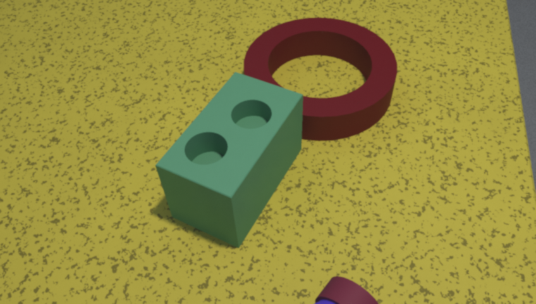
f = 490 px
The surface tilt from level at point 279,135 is 90 deg.
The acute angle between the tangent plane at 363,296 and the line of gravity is 73 deg.
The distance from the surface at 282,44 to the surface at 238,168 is 15 cm.
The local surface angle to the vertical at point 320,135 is 0 deg.
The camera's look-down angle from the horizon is 50 deg.
